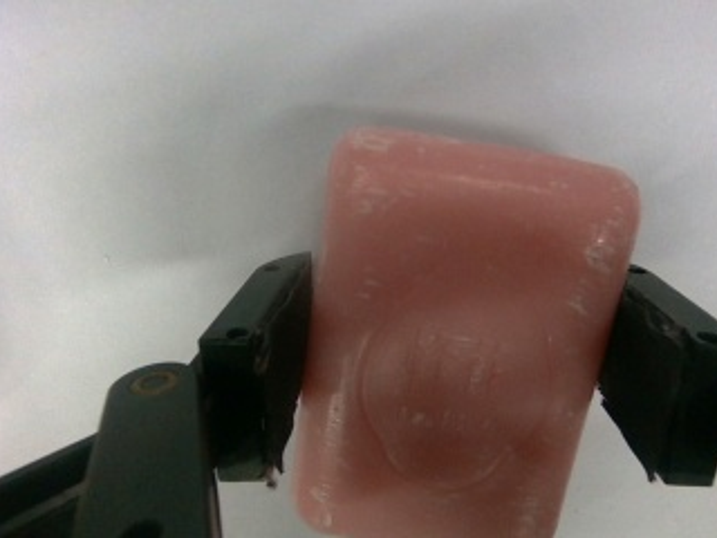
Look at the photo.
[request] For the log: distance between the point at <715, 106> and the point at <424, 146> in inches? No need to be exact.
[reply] 3
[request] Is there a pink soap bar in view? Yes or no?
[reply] yes
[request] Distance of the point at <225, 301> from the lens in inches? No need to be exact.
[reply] 4
